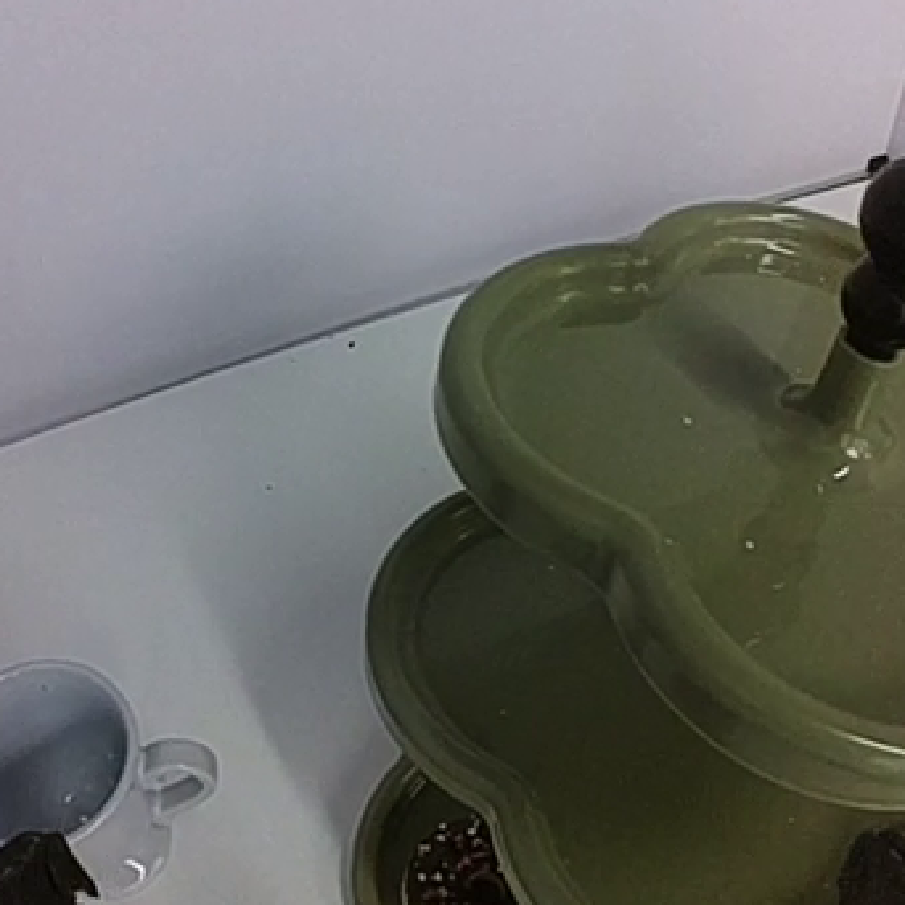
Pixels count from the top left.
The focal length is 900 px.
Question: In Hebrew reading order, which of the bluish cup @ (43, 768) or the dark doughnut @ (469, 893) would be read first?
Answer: The dark doughnut.

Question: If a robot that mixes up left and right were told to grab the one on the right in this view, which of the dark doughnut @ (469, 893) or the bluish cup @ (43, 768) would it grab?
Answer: The bluish cup.

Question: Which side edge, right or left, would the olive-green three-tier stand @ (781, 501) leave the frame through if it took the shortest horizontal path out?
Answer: Right.

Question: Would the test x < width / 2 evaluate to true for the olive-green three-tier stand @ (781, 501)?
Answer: No.

